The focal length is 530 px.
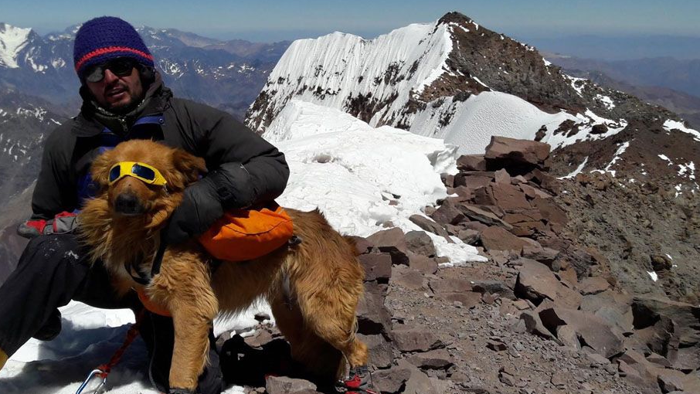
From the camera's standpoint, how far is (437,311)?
616cm

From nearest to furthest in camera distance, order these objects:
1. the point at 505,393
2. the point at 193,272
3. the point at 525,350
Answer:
the point at 193,272, the point at 505,393, the point at 525,350

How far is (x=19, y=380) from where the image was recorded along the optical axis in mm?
3903

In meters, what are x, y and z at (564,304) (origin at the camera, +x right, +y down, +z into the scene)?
(2.87, 1.45, 7.19)

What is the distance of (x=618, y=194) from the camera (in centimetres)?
1443

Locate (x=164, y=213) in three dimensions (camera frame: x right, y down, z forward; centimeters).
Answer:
(-119, 11, 332)

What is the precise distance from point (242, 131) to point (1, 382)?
8.58 ft

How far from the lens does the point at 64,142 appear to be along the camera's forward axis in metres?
3.64

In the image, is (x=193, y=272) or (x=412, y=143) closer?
(x=193, y=272)

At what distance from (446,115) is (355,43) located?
102 ft

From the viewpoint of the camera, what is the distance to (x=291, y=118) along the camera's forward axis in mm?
25094

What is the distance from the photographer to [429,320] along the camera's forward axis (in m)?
5.84

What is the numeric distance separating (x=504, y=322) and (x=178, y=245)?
14.0ft

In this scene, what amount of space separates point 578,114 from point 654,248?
423 inches

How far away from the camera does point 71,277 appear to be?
11.4 ft

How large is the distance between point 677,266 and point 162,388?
13.2 m

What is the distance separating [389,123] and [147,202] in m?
32.3

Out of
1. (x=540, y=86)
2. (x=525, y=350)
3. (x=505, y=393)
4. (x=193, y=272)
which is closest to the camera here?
(x=193, y=272)

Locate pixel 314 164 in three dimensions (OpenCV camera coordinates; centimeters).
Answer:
(-82, -74, 1177)

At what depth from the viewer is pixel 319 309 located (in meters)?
3.75

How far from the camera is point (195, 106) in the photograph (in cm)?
386

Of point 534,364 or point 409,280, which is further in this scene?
point 409,280
